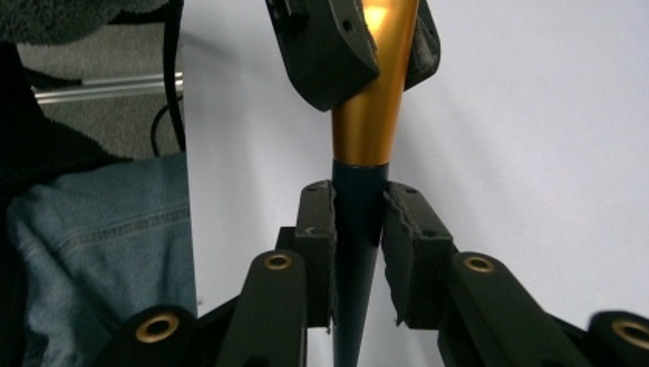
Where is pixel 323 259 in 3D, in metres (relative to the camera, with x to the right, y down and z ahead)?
(0.000, 0.017, 0.073)

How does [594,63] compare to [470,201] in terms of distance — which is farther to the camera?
[594,63]

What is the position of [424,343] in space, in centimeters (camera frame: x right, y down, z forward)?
(5.0, 8.1, 16.9)

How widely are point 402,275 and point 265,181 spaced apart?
5.79 inches

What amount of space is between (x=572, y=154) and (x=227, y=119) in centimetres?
24.8

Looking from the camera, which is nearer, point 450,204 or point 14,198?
point 450,204

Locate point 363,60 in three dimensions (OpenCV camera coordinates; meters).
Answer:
(0.007, -0.023, 0.063)

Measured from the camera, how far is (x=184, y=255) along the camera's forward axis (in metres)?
0.271

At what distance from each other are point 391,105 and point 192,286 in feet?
0.795

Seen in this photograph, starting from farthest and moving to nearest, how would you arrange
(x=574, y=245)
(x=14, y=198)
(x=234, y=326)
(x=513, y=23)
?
1. (x=513, y=23)
2. (x=14, y=198)
3. (x=574, y=245)
4. (x=234, y=326)

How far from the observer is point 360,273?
94mm

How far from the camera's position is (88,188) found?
11.03 inches

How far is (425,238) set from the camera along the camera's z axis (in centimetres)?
7.0

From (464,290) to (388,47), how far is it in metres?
0.051

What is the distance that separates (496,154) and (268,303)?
225 mm

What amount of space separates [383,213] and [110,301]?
9.50 inches

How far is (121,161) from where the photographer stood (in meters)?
0.342

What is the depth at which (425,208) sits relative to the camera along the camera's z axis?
0.083m

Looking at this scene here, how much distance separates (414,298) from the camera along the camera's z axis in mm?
74

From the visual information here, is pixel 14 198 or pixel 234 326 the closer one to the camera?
pixel 234 326

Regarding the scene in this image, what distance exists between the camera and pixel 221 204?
0.201 metres

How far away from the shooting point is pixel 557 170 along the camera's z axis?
232 mm

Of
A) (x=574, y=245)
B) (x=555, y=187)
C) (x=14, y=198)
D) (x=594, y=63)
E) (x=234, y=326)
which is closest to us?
(x=234, y=326)
